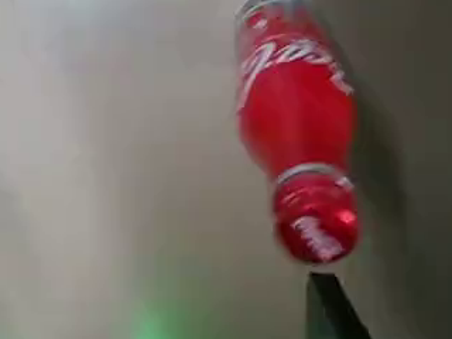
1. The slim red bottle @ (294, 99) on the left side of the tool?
Nope
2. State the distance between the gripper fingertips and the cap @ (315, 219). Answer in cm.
5.7
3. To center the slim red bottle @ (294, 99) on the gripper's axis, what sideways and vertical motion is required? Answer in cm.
right 5.3; up 4.4
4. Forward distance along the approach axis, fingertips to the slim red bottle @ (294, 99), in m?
0.071
